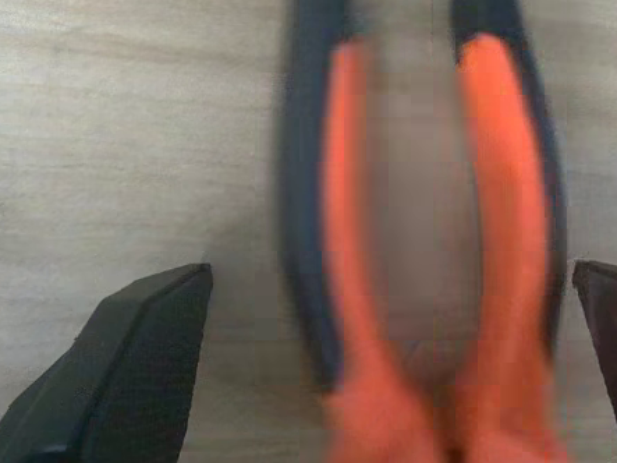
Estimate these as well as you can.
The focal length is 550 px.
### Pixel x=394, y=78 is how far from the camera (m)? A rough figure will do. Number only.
0.11

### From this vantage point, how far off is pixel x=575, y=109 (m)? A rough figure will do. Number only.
0.11

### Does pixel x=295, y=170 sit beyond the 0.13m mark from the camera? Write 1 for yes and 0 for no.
0

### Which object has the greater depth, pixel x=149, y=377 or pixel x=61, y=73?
pixel x=61, y=73

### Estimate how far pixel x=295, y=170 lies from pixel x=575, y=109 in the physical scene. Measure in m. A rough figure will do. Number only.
0.06

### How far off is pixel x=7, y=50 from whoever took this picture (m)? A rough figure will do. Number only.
0.10

